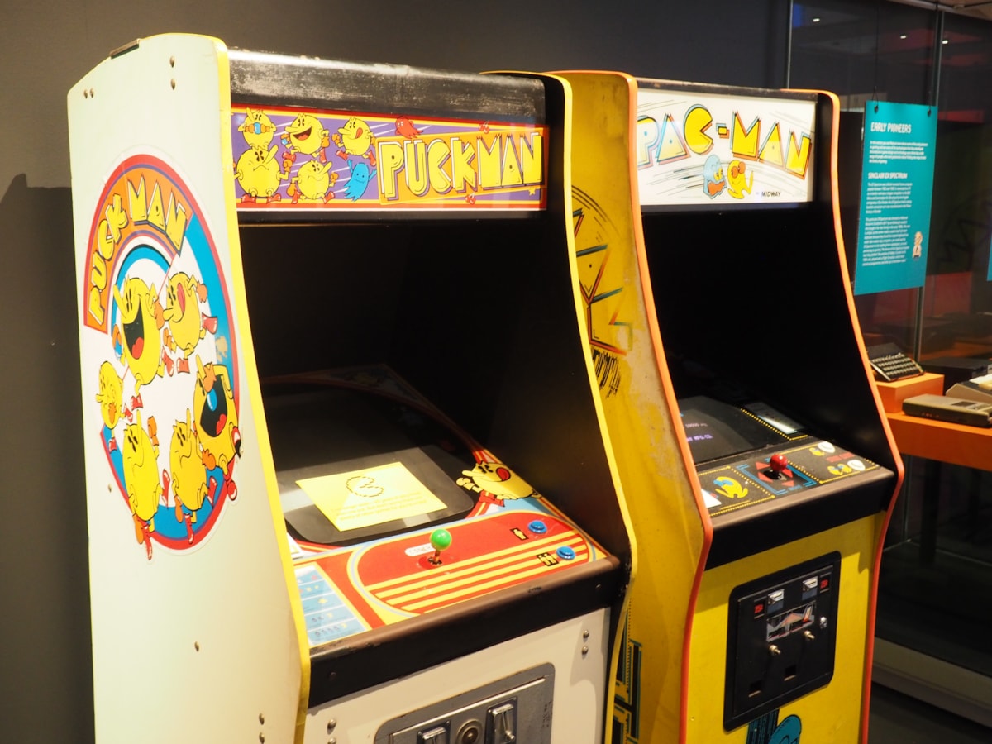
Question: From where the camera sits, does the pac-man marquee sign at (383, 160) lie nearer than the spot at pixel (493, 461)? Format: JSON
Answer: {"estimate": true}

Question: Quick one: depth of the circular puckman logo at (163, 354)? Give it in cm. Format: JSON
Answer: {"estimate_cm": 210.1}

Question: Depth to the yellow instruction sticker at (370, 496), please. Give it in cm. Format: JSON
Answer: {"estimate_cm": 229.3}

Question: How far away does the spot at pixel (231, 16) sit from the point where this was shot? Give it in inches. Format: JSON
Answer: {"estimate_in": 104.7}

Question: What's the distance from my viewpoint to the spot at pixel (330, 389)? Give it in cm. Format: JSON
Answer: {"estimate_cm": 260.8}

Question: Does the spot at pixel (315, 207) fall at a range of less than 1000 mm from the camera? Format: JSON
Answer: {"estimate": false}

